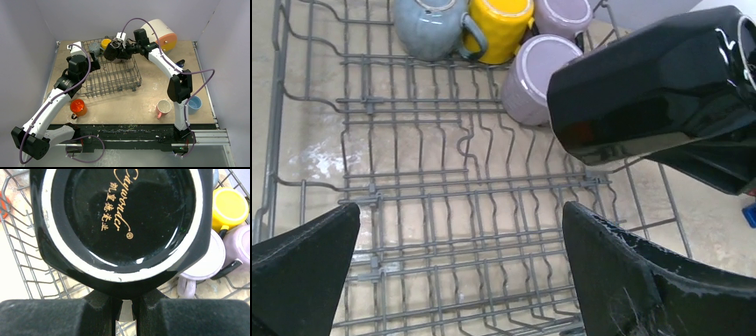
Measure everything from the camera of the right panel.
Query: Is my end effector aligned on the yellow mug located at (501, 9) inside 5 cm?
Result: No.
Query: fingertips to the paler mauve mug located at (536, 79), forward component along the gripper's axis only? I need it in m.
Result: I'd say 0.26 m.
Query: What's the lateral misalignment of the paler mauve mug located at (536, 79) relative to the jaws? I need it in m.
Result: About 0.08 m to the right.
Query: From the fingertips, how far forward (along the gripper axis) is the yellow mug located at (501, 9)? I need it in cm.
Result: 34 cm ahead.
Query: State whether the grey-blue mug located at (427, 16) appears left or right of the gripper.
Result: Easy: left.
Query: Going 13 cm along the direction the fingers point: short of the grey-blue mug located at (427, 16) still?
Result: Yes.
